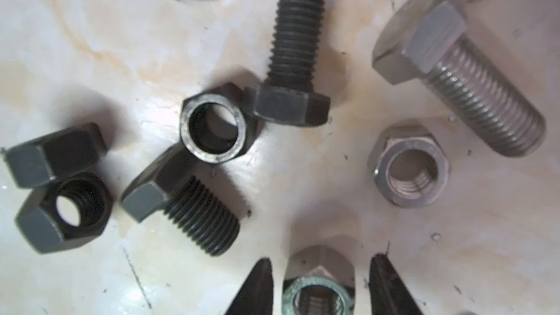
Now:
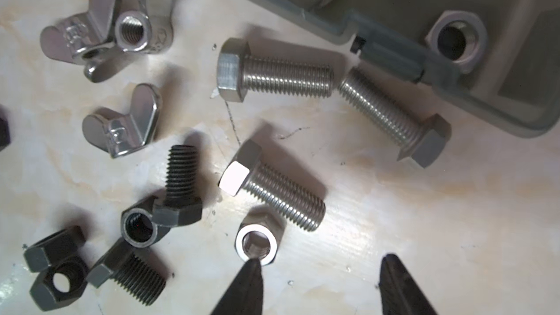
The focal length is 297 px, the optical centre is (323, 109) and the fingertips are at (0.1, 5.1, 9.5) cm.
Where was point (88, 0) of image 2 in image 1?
out of view
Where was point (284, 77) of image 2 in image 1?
out of view
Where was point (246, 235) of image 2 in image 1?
[403, 153]
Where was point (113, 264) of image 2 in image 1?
[171, 184]
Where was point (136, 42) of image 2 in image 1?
out of view
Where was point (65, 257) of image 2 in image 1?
[76, 170]
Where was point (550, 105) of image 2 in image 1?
out of view
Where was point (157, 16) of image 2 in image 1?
out of view
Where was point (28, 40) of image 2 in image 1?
out of view
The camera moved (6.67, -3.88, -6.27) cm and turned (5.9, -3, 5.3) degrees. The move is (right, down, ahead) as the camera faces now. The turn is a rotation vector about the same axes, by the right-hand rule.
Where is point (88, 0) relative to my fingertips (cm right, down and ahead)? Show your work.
In image 1: out of view, so can't triangulate
Estimated depth ~ 15.2 cm
Right of the camera ~ -12.1 cm
Down from the camera ~ -5.2 cm
Offset = (right, down, depth) - fingertips = (-12.1, -5.2, 15.2) - (0.1, 5.1, 9.5) = (-12.2, -10.3, 5.7) cm
If I closed now, would that point be between the fingertips? no
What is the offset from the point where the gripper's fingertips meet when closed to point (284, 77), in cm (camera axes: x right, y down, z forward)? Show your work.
In image 1: out of view, so can't triangulate
Estimated depth ~ 13.3 cm
Right of the camera = (x - centre x) * depth / focal length = (284 - 323) * 13.3 / 297 = -1.7 cm
Down from the camera = (y - centre y) * depth / focal length = (77 - 109) * 13.3 / 297 = -1.4 cm
Offset = (right, down, depth) - fingertips = (-1.7, -1.4, 13.3) - (0.1, 5.1, 9.5) = (-1.8, -6.5, 3.8) cm
If I closed now, would that point be between the fingertips? no
